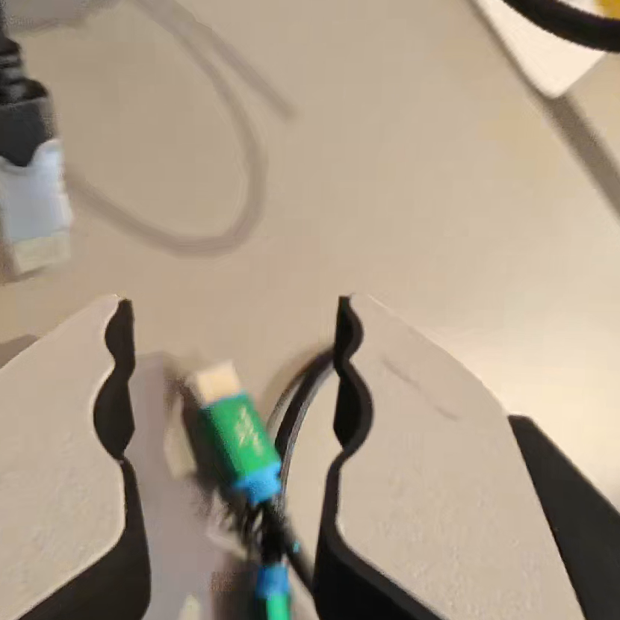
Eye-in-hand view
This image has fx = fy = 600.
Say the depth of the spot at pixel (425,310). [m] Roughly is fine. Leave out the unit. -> 0.28
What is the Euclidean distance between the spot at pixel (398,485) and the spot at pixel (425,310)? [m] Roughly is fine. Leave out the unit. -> 0.20
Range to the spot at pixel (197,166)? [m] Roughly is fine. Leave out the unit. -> 0.23
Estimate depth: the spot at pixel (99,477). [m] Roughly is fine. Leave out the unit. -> 0.08
